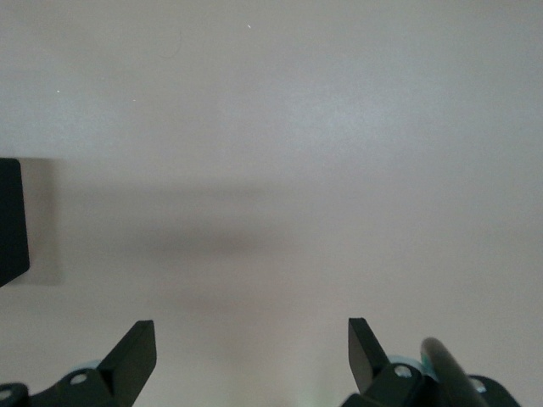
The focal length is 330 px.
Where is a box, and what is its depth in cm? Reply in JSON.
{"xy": [10, 221], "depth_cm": 58.9}
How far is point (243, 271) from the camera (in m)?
0.64
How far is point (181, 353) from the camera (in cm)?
67.3
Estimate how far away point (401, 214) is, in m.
0.60
